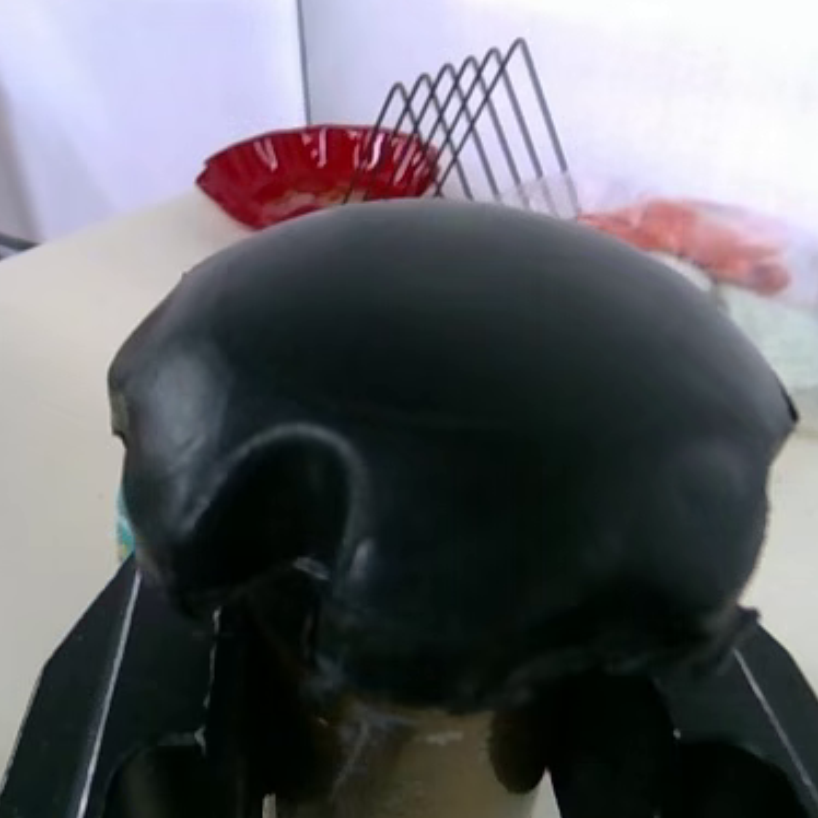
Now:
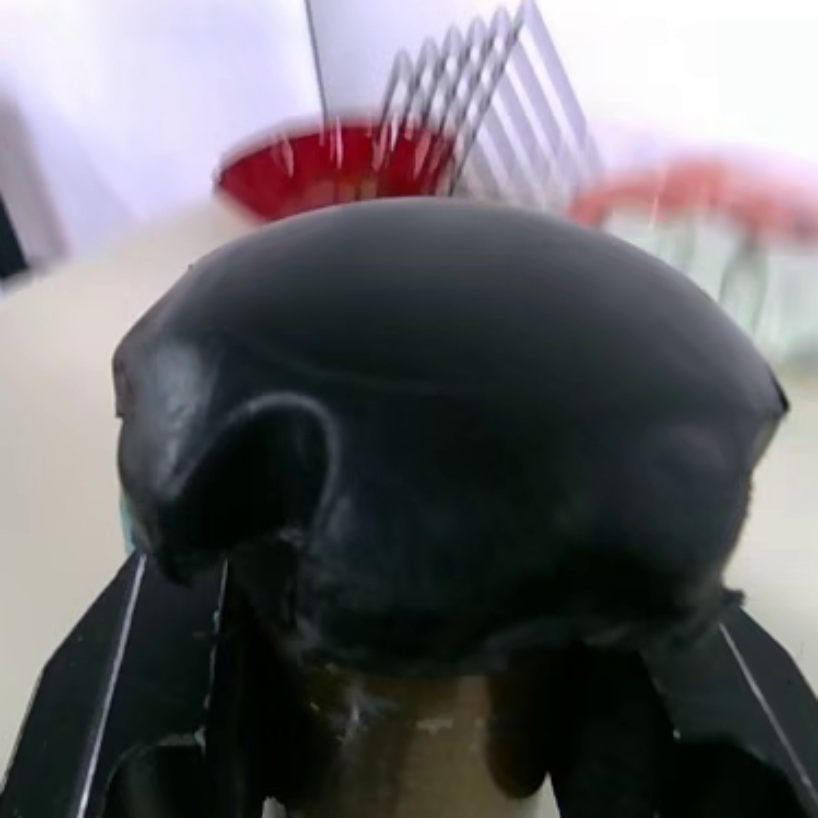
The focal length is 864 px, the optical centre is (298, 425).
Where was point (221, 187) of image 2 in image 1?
[204, 180]
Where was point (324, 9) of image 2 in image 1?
[318, 16]
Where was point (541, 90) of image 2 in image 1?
[523, 122]
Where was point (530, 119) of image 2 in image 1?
[511, 147]
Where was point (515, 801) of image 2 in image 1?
on the gripper
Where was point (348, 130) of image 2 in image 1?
[332, 132]
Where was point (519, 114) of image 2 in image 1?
[500, 141]
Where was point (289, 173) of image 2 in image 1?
[272, 171]
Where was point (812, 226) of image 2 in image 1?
[773, 271]
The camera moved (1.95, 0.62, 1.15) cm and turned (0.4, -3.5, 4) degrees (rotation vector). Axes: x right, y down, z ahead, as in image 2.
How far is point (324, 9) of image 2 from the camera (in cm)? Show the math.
In image 1: (318, 16)
Lens distortion: small
Corrected for the turn = (318, 16) rotated by (-0.4, 3.5, -4) degrees = (342, 20)
Shift in x = 342 − 324 = 18 px
Pixels from centre = 342 − 298 = 44 px
Depth = (focal length × move right − pixels from centre × move ahead) ÷ shift = (864 × 1.95 − 44 × 1.15) ÷ 18 = (1684.8 − 50.6) ÷ 18 = 1634.2 ÷ 18 = 90.8 cm
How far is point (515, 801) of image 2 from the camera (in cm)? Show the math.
In image 1: it moves with the camera, so can't triangulate
Estimated depth ≈ 7.4 cm
